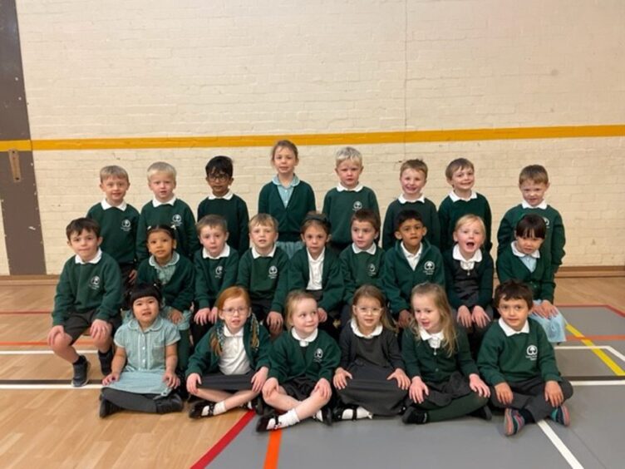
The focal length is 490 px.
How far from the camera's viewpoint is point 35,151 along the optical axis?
6023 millimetres

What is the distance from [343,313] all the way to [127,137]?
3.87m

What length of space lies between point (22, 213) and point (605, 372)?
254 inches

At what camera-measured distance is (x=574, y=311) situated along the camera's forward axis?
188 inches

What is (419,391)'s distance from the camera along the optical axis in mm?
2887

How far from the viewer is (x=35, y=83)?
5.87m

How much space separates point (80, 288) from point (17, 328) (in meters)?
1.70

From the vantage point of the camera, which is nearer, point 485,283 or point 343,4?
point 485,283

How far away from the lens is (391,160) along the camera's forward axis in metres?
5.81

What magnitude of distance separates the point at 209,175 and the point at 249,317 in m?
1.42

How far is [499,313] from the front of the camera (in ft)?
10.6

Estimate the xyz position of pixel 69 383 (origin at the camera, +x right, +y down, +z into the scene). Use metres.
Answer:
(-1.77, 1.09, 3.55)

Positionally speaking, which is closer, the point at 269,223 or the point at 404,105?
the point at 269,223

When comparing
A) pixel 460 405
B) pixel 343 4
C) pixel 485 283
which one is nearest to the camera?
pixel 460 405

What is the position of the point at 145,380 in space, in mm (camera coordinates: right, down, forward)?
(-1086, 951, 3172)

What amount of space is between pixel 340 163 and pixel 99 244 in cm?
199

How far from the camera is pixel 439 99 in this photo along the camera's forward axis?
18.6 ft

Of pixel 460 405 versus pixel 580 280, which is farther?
pixel 580 280

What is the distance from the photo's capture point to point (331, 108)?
5.73 metres

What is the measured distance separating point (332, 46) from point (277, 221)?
2712 millimetres

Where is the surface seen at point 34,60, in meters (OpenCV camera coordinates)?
(-3.33, -2.08, 5.82)

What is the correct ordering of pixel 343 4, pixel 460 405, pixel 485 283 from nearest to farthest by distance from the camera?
pixel 460 405 → pixel 485 283 → pixel 343 4

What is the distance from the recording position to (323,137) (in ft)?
19.0
